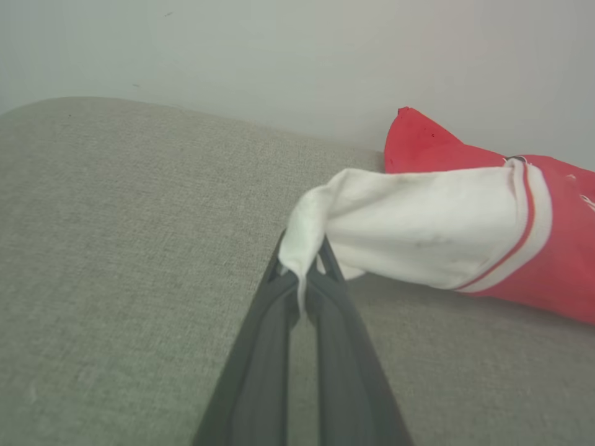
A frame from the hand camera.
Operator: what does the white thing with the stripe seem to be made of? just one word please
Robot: fabric
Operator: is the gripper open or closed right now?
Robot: it looks closed, with its tips pinched together.
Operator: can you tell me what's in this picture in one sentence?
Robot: a dark gripper is holding a piece of white cloth with a red stripe over a grey surface, with something red behind it and a pale wall at the back.
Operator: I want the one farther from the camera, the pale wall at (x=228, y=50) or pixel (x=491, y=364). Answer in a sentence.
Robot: Checking the pale wall at (x=228, y=50) against pixel (x=491, y=364), the farther from the camera turns out to be the pale wall at (x=228, y=50).
